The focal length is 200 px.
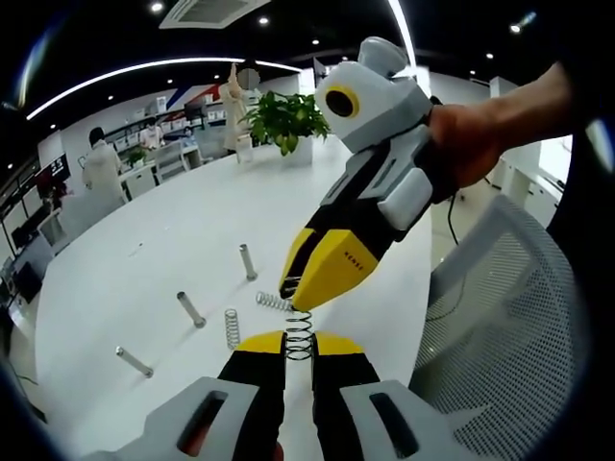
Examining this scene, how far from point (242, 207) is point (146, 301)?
32.6cm

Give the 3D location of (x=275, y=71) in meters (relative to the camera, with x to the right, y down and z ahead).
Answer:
(-0.854, -5.141, 4.618)

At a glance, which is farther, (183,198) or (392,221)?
(183,198)

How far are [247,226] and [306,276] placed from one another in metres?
0.347

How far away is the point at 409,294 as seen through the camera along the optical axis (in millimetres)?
246

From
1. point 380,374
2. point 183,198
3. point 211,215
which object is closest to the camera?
point 380,374

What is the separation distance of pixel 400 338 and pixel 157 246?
499mm

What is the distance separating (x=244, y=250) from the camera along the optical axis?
0.866 ft

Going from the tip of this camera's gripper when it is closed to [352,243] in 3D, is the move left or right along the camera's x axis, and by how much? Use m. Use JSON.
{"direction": "right", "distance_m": 0.020}

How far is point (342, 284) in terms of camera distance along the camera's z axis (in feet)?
0.328

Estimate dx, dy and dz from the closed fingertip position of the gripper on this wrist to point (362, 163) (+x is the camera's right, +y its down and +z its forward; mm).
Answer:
(41, -116, 26)

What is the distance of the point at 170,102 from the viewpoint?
3641mm

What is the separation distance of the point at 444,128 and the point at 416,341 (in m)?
0.217

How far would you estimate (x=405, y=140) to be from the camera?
4.08 inches

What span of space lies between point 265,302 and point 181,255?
0.219m

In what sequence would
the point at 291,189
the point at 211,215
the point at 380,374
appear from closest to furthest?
1. the point at 380,374
2. the point at 211,215
3. the point at 291,189

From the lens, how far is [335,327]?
21.9cm

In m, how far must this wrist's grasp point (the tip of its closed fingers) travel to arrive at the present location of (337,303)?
0.140

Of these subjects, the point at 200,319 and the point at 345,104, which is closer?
the point at 345,104

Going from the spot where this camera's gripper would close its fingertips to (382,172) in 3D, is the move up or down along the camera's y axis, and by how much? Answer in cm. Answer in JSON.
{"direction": "up", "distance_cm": 9.7}

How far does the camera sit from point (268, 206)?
49.9 centimetres

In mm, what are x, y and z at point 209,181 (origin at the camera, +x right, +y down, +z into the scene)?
(-387, -235, 749)

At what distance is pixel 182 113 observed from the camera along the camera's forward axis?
155.67 inches

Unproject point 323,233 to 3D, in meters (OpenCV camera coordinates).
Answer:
(0.013, -0.003, 0.129)

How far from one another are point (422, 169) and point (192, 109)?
4.309 metres

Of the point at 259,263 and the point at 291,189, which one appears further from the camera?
the point at 291,189

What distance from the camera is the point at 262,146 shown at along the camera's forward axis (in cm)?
141.0
